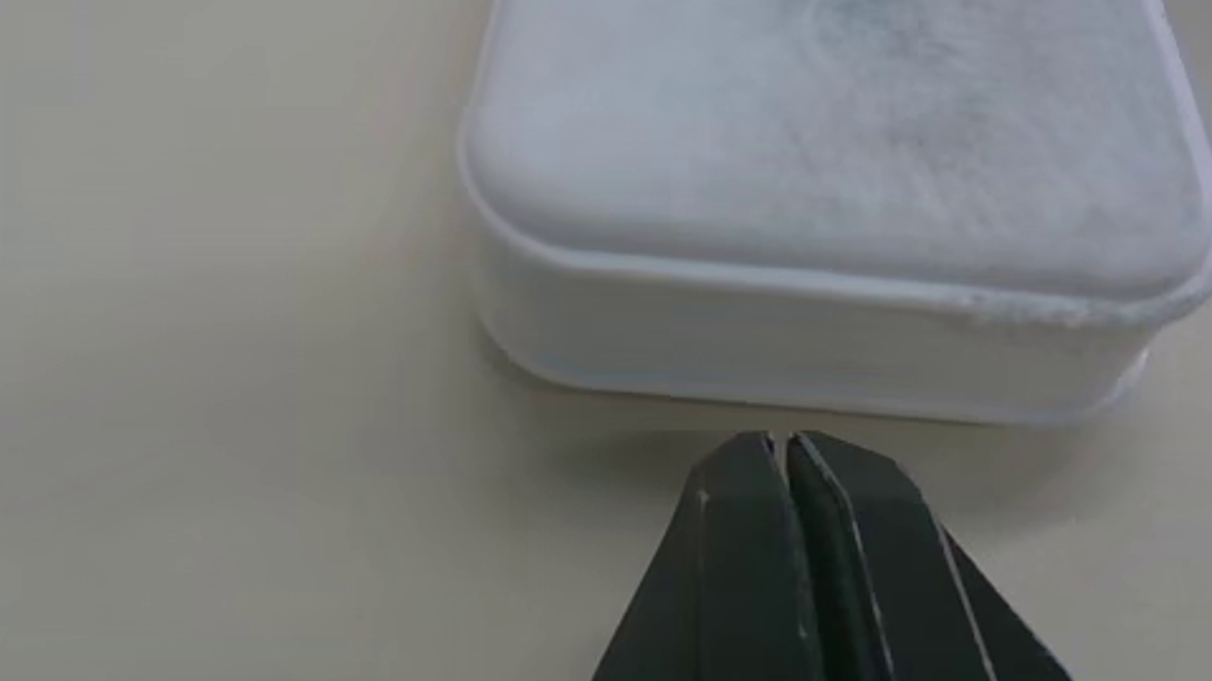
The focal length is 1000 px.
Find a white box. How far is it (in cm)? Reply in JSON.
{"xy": [831, 130], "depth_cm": 10.0}
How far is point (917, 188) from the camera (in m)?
0.097
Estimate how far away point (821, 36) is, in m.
0.106
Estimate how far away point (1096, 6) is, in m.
0.112
